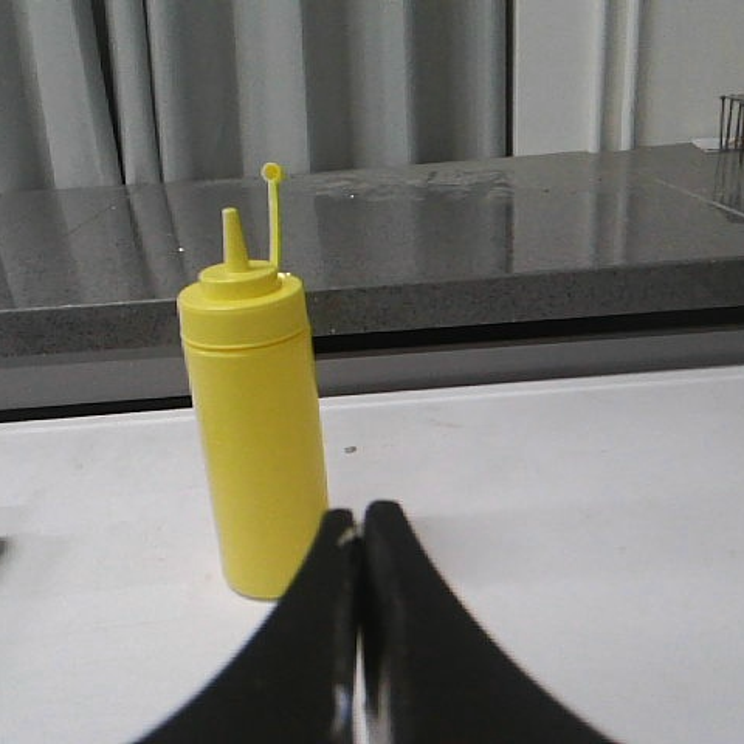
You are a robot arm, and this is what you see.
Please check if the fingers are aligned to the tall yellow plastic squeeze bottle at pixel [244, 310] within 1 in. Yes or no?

no

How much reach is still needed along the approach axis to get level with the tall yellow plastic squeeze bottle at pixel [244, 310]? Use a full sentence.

The forward distance from the fingertips along the gripper's pointing direction to the tall yellow plastic squeeze bottle at pixel [244, 310] is 8.7 in.

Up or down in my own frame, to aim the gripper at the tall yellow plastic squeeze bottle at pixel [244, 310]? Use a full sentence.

In the gripper's own frame, the vertical direction toward the tall yellow plastic squeeze bottle at pixel [244, 310] is down.

